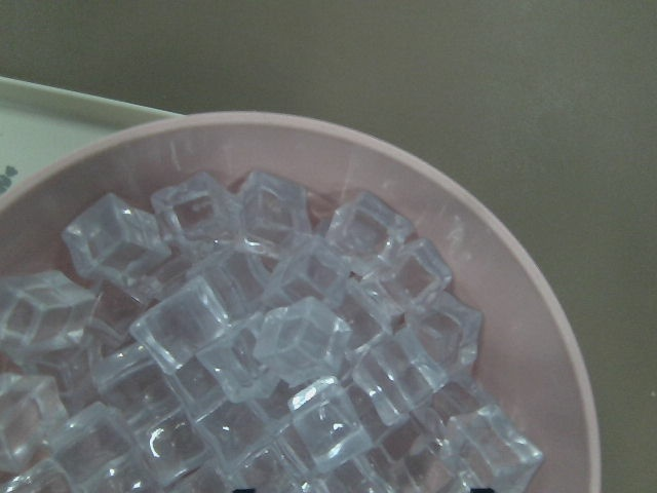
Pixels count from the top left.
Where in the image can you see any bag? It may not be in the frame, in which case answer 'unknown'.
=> unknown
Find any ice cubes. Give the pixel, then the depth in centimeters. It may not be in the frame, in which case answer 'unknown'.
=> [302, 334], 15.9 cm
If you stretched a string from the point at [296, 291] straight to the point at [323, 254], how long would it be?
=> About 1.6 cm apart.
